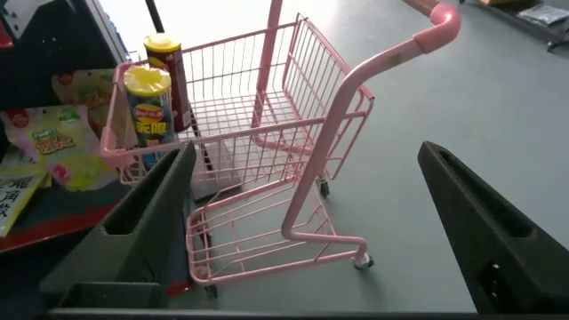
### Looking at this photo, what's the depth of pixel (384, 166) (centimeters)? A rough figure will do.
142

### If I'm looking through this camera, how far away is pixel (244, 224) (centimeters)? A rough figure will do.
120

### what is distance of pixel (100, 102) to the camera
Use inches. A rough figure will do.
28

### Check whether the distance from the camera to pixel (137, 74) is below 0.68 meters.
yes

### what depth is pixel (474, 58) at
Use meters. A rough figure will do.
2.04

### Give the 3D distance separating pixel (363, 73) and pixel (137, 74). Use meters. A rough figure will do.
0.35

